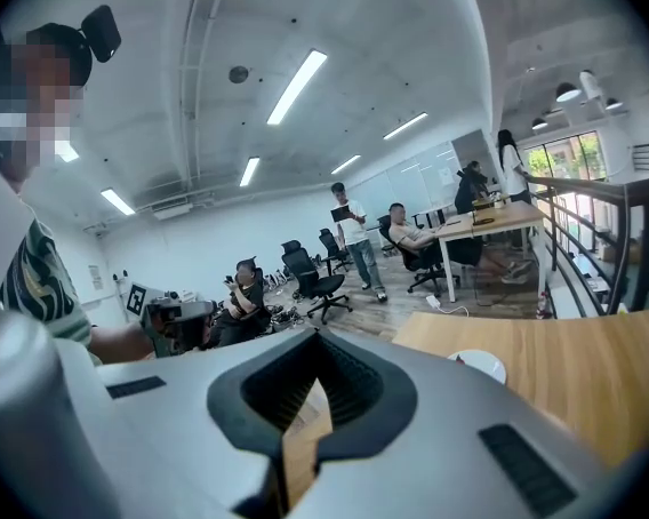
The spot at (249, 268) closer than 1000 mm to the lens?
no
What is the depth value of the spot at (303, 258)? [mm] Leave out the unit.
2536
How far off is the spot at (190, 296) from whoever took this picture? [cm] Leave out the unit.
365.7
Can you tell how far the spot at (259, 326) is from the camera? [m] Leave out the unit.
1.651
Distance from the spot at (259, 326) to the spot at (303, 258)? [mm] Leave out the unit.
1176
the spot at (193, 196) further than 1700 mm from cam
yes
